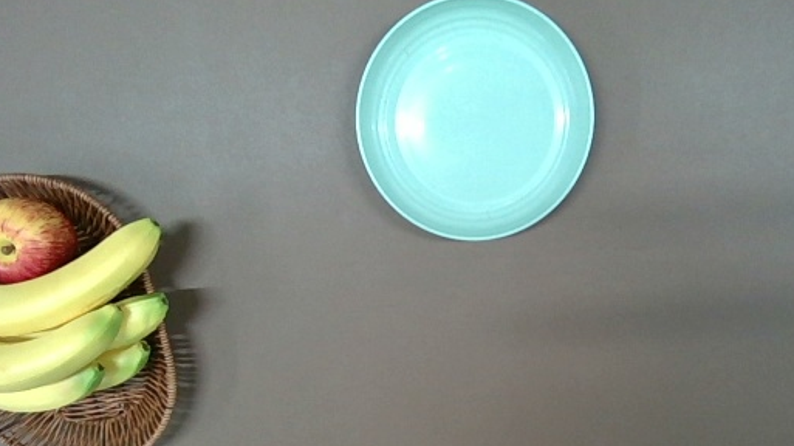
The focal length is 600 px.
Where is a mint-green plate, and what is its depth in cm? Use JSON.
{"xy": [474, 115], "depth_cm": 51.6}
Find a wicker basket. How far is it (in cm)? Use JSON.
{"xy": [106, 426], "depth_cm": 58.0}
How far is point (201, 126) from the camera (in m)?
0.52
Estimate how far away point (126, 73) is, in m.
0.51
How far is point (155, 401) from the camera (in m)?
0.56
